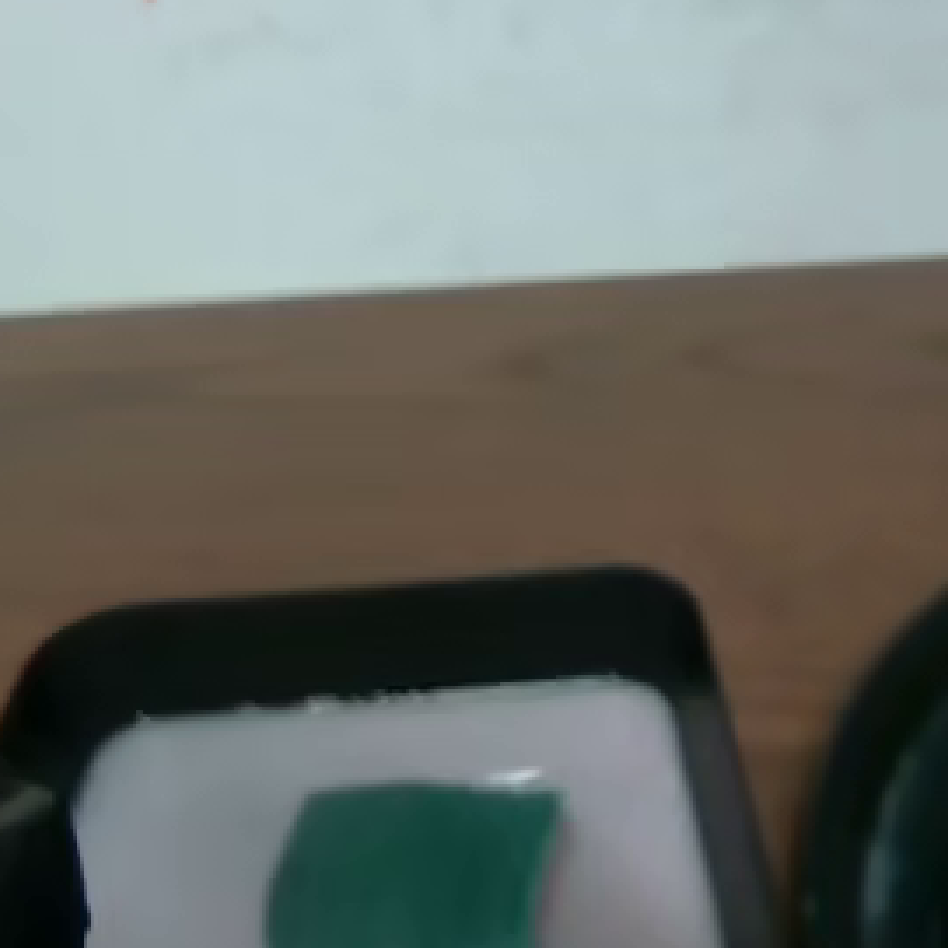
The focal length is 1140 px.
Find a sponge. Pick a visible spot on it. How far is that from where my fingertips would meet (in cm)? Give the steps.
Where the fingertips would meet: at (497, 856), depth ≈ 9.5 cm
Sponge: at (404, 893), depth ≈ 25.1 cm
Forward = object depth - fingertip depth = 25.1 - 9.5 = 15.6 cm
Right of the fingertips ≈ -2.2 cm
Down from the fingertips ≈ 6.3 cm
Straight-line distance = √(forward² + right² + down²) = √(15.6² + (-2.2)² + 6.3²) = 17.0 cm
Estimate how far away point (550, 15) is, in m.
0.541
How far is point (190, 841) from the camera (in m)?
0.302
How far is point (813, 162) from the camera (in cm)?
57.5
